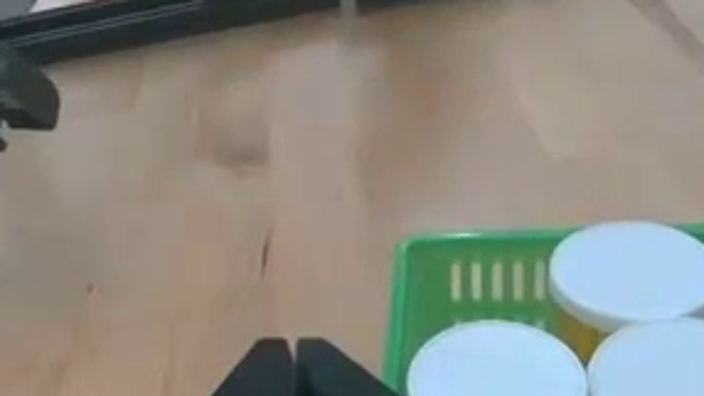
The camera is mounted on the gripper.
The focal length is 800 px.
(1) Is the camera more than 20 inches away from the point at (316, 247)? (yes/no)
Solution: no
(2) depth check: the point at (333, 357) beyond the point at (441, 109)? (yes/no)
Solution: no
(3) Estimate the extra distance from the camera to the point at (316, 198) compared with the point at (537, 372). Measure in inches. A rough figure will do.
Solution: It's 8 inches farther away.
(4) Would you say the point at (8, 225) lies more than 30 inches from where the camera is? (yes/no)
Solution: no
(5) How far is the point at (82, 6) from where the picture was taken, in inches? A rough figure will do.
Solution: 25 inches or so.
